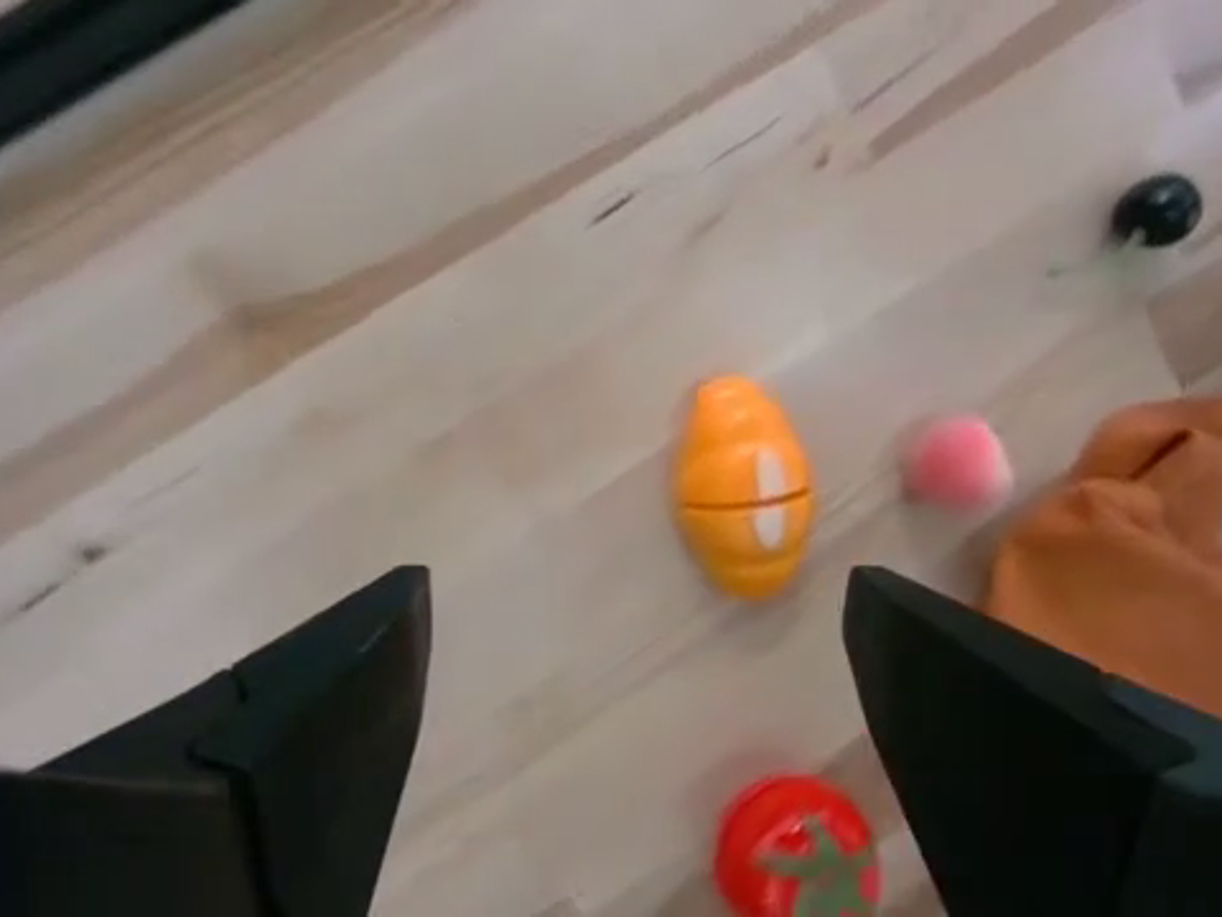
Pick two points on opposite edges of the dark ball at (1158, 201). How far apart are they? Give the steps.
Real size ≈ 2.3 cm
Edge pixels: (1158, 177), (1158, 245)
Size in pixels = 245 − 177 = 68 px
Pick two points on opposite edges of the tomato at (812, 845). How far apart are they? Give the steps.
Real size ≈ 4.9 cm
Edge pixels: (719, 845), (871, 845)
Size in pixels = 871 − 719 = 152 px
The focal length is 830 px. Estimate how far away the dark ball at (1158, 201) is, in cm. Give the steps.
Depth = focal length × real size / size in pixels = 830 × 2.3 / 68 = 28.1 cm
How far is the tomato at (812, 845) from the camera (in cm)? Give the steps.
Depth = focal length × real size / size in pixels = 830 × 4.9 / 152 = 26.8 cm
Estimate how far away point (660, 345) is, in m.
0.275
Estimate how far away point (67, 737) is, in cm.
26.4
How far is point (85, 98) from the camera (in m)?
0.237
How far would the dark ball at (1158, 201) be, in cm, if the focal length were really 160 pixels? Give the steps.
Depth = focal length × real size / size in pixels = 160 × 2.3 / 68 = 5.4 cm
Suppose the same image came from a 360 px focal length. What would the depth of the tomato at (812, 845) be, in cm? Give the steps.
Depth = focal length × real size / size in pixels = 360 × 4.9 / 152 = 11.6 cm
